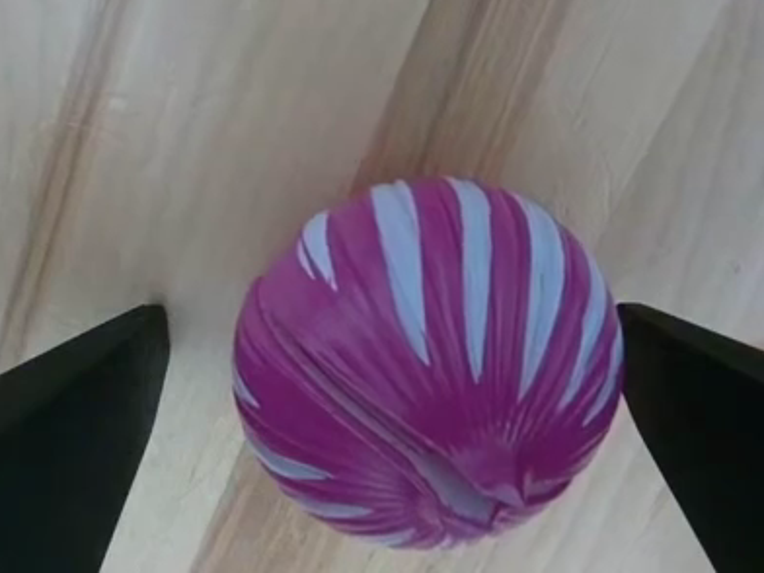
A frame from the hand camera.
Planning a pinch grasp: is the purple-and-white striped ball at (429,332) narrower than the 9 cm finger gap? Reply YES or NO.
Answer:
YES
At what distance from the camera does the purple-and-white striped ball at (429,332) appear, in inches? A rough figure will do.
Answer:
3 in
